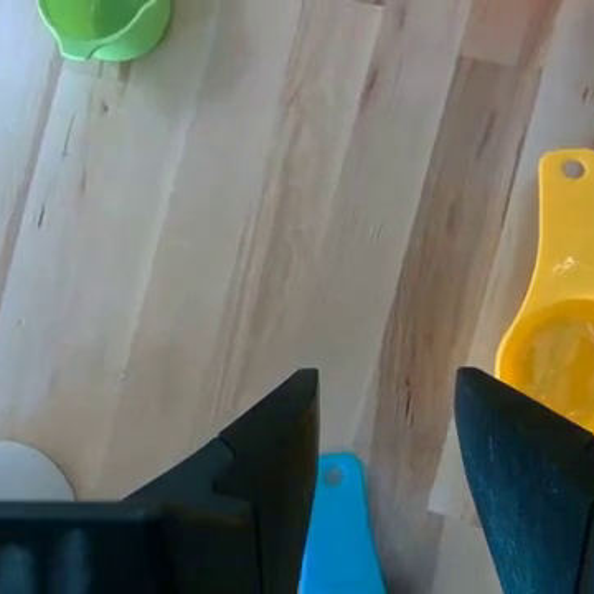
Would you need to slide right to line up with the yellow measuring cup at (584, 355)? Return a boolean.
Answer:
true
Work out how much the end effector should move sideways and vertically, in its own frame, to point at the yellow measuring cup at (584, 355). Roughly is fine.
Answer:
right by 4 in, down by 2 in
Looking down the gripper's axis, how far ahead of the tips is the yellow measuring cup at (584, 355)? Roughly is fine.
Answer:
about 5 in
